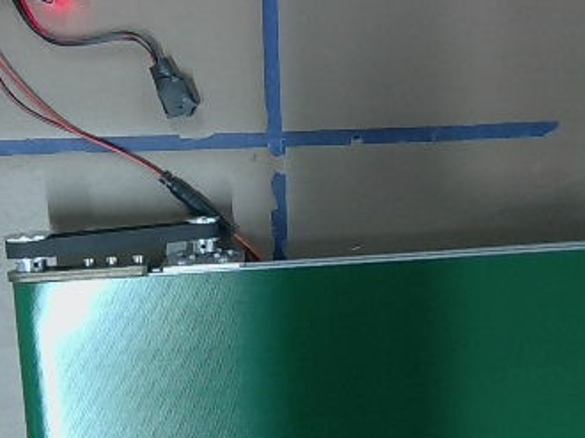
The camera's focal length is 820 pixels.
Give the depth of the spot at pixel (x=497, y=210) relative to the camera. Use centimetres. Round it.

Approx. 55 centimetres

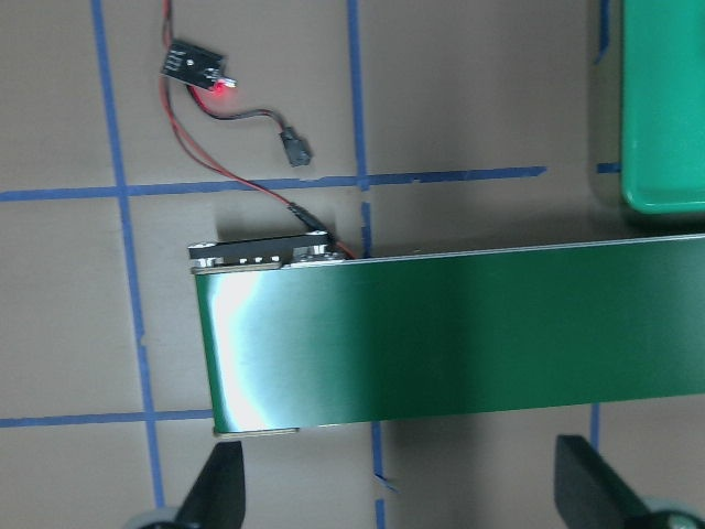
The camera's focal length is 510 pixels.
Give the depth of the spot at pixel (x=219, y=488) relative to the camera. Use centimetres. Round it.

Approx. 12 centimetres

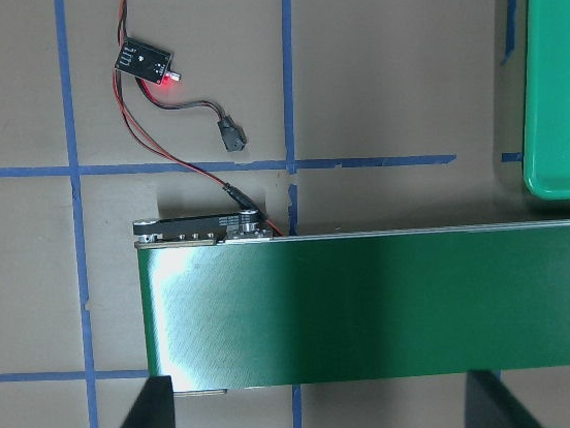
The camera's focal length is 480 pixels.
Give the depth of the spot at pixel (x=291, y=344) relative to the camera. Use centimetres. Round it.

Approx. 48 centimetres

